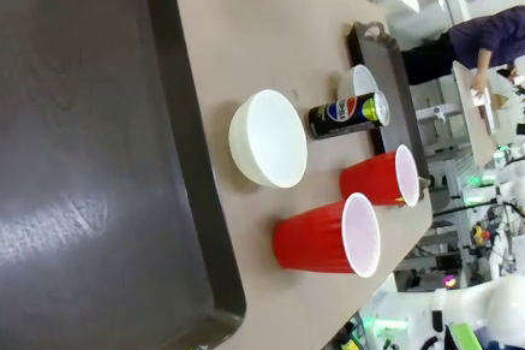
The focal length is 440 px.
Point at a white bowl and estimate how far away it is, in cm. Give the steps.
Position in the image: (267, 136)
Edges: (256, 94), (279, 187)
Apparent size = sqrt((279 - 256)^2 + (187 - 94)^2) = 96 px
True size: about 10.2 cm
Depth = focal length * true size / apparent size = 440 * 10.2 / 96 = 46.8 cm
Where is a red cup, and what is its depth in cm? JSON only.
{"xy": [334, 237], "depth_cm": 45.5}
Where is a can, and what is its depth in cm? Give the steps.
Position in the image: (361, 112)
Edges: (344, 100), (351, 131)
Apparent size = sqrt((351 - 344)^2 + (131 - 100)^2) = 32 px
True size: about 4.5 cm
Depth = focal length * true size / apparent size = 440 * 4.5 / 32 = 61.9 cm
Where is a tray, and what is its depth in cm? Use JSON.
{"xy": [75, 225], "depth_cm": 29.9}
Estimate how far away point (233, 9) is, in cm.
52.7
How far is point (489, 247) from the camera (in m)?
2.908
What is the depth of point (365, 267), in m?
0.496
